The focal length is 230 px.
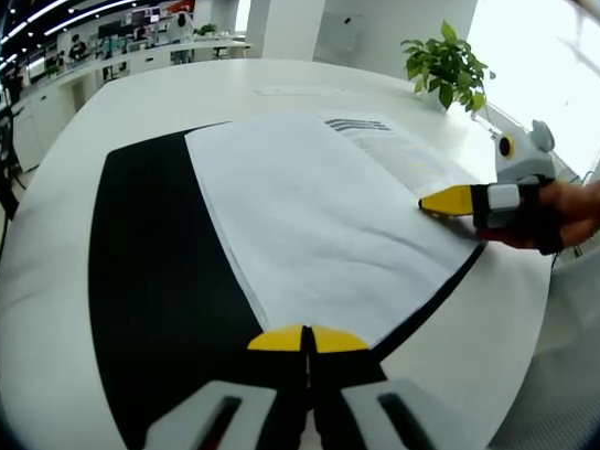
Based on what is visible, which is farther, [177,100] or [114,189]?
[177,100]

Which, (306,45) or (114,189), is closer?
(114,189)

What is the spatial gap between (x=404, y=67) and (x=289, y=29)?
4.649 feet

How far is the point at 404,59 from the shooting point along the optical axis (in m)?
1.98

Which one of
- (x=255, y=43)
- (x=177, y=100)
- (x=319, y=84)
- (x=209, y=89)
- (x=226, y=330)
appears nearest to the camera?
(x=226, y=330)

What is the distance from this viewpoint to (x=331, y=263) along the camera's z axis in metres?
0.15

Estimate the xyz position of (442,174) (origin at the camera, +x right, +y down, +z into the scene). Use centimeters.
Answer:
(19.6, -6.8, 27.2)

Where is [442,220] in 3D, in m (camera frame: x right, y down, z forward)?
(0.143, -0.004, 0.202)

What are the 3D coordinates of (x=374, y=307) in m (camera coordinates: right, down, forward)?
(0.047, 0.052, 0.136)

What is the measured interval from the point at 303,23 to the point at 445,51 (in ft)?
7.65

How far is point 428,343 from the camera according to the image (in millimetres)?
124

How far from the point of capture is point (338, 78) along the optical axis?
672 millimetres

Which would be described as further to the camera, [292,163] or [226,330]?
[292,163]

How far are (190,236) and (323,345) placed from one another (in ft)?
0.40

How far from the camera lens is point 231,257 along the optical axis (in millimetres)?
148

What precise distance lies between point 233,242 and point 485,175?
47.1 centimetres

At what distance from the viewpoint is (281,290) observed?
0.14m

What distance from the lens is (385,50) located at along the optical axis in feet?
6.86

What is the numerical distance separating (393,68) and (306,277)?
296.9cm

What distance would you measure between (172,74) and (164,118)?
1.422 ft

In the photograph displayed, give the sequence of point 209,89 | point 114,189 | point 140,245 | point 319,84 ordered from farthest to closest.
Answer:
point 319,84 → point 209,89 → point 114,189 → point 140,245

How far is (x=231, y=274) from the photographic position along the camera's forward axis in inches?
5.55

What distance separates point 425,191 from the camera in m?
0.23
